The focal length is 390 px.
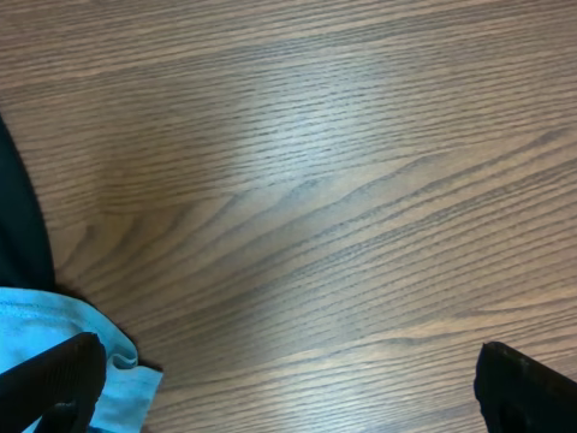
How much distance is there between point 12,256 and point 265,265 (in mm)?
153

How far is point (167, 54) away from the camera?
244 millimetres

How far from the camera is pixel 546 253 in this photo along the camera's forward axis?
28.9 cm

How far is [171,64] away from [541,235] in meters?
0.287

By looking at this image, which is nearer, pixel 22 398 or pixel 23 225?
pixel 22 398

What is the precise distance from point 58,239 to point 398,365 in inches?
9.85

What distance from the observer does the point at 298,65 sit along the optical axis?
0.831 ft

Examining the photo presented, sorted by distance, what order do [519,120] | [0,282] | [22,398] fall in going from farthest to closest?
[519,120] > [0,282] > [22,398]

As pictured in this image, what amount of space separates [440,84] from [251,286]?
0.619 ft

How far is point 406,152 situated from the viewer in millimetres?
268

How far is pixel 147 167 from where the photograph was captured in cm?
25.1

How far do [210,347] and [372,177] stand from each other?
16.1 centimetres

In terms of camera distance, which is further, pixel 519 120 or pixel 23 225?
pixel 519 120

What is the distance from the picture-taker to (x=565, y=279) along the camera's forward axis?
29.4cm

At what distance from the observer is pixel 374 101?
0.857 ft

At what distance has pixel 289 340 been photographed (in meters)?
0.275

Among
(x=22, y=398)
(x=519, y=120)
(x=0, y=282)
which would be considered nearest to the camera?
(x=22, y=398)

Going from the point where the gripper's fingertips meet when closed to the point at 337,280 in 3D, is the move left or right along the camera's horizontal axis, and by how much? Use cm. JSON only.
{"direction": "right", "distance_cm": 3.4}

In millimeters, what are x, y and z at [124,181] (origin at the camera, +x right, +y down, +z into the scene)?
(-105, -23, 250)

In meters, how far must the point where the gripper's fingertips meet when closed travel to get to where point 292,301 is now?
0.178

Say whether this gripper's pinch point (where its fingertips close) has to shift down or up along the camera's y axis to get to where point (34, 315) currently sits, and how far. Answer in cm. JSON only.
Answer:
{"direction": "down", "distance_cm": 2.5}

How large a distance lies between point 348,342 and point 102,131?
217 mm

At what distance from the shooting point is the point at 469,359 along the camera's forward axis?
11.52 inches

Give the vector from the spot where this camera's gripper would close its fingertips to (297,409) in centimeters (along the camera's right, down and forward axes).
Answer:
(0.6, 10.6, 18.7)

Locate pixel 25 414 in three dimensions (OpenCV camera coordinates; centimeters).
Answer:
(-4.7, 3.5, 6.9)

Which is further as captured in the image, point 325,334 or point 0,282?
point 325,334

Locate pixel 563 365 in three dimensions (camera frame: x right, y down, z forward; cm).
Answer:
(21.8, 11.8, 30.3)
